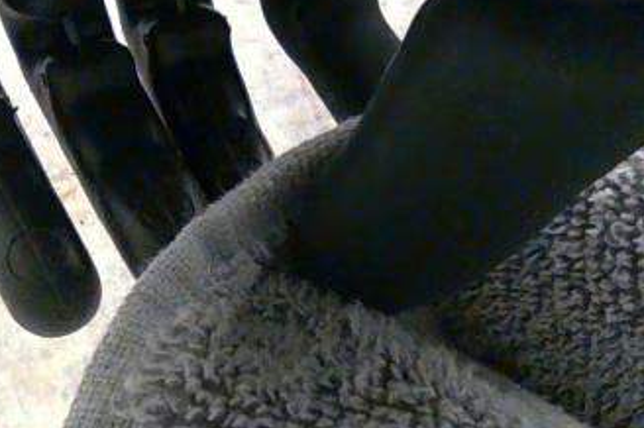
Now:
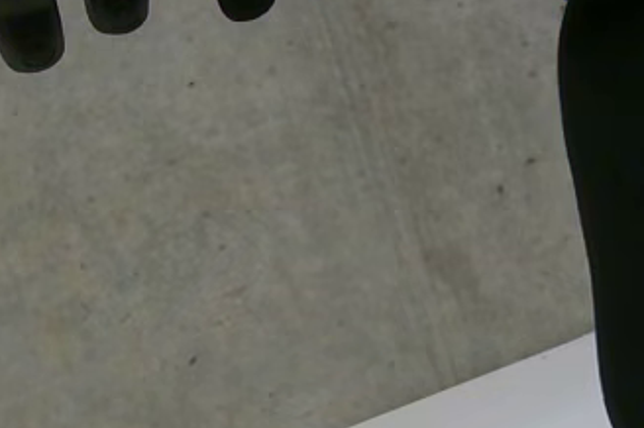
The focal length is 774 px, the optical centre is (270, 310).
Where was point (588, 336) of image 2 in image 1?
hidden
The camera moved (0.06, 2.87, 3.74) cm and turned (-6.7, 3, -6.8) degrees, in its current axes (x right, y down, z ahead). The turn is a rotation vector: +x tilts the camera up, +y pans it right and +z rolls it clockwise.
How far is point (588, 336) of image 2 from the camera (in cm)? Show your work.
In image 1: hidden, so can't triangulate
Estimated depth ≈ 70.2 cm
